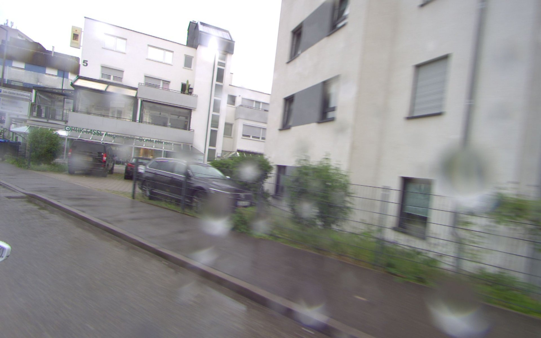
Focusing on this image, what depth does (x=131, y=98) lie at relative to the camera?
2576cm

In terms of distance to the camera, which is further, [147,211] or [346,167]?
[346,167]

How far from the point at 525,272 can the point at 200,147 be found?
88.1ft

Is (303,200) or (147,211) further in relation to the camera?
(147,211)

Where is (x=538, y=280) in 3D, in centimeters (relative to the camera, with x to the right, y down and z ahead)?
(499, 187, 521)

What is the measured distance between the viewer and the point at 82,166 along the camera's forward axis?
15.5 m

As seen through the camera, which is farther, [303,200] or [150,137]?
[150,137]

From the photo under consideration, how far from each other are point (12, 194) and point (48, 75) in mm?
47689

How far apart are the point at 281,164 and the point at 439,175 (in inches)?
254

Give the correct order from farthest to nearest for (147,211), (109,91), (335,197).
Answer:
(109,91), (147,211), (335,197)

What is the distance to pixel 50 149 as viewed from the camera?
1610 cm

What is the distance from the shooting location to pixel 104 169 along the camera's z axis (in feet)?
52.6

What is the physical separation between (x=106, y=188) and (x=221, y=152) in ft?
59.3

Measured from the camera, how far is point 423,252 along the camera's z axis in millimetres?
6535

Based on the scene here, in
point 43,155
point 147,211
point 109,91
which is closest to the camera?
point 147,211

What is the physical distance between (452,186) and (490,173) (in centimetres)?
77

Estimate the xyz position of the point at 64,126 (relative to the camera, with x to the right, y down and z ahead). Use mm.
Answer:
(-17948, -4184, 24077)

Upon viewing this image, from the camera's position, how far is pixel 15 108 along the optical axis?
1814 cm

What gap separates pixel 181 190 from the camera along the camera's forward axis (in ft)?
24.4

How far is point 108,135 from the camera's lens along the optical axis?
2524 centimetres

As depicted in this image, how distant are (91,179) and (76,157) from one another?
1436 millimetres

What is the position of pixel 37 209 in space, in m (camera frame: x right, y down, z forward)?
(-5.53, 0.76, 6.57)

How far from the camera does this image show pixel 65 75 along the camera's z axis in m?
44.6
